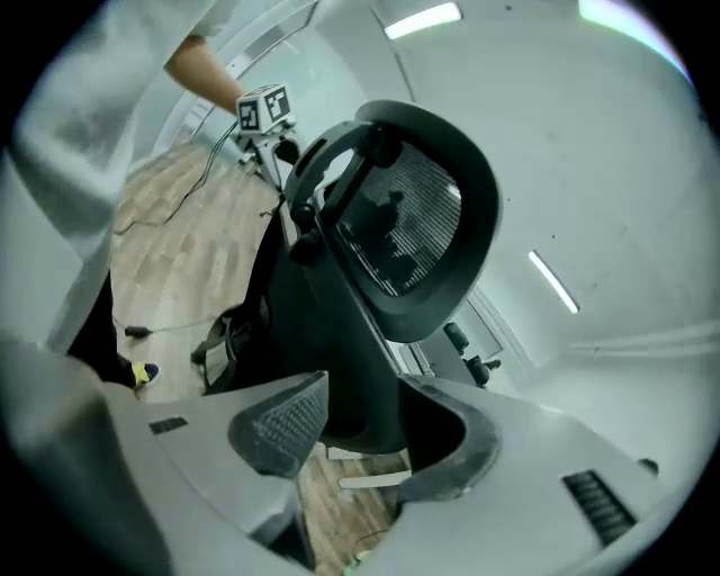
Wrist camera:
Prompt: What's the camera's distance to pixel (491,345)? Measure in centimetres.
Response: 315.2

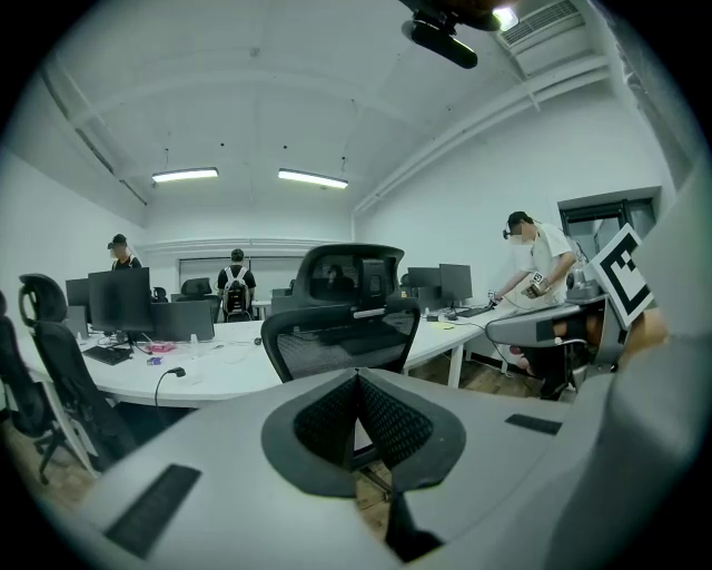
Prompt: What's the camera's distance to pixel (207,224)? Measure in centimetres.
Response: 277.3

